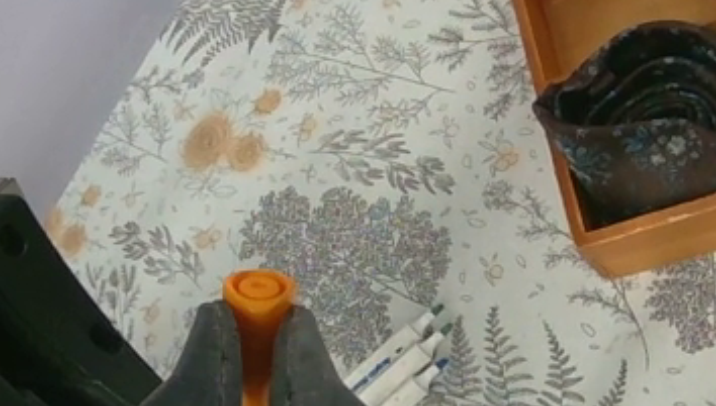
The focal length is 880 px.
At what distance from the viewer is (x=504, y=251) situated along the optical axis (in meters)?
0.477

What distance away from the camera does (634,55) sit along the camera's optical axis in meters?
0.416

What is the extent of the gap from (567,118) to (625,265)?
0.075 meters

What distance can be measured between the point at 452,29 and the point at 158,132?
0.241 meters

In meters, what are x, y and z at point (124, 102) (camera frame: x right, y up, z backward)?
(-0.190, 0.081, -0.695)

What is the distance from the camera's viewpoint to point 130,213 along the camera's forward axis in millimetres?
643

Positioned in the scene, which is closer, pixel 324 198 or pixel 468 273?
pixel 468 273

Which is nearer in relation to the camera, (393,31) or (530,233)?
(530,233)

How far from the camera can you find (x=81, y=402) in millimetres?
197

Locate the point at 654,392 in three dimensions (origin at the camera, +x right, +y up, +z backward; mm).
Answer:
(134, -87, -414)

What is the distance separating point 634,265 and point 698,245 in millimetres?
30

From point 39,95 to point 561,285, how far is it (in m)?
0.460

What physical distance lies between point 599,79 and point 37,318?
0.983 feet

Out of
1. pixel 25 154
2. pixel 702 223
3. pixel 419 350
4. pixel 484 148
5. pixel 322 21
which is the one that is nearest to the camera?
pixel 702 223

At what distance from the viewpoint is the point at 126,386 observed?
203 mm

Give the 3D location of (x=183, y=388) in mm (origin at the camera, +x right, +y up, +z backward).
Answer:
(-21, -22, -101)

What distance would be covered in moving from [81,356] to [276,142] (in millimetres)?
401

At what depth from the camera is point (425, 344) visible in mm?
474

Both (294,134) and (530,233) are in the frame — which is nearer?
(530,233)

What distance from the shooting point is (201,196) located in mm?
609

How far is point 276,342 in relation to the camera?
0.415ft

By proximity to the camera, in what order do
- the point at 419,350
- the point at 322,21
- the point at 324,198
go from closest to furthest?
1. the point at 419,350
2. the point at 324,198
3. the point at 322,21

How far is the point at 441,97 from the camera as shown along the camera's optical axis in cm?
53.6
